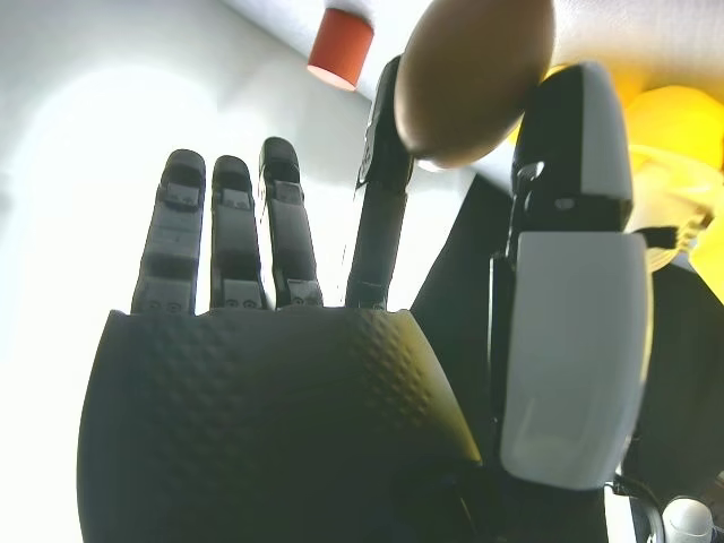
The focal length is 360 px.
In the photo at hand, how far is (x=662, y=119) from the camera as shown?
113mm

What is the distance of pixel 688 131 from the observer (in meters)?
0.11
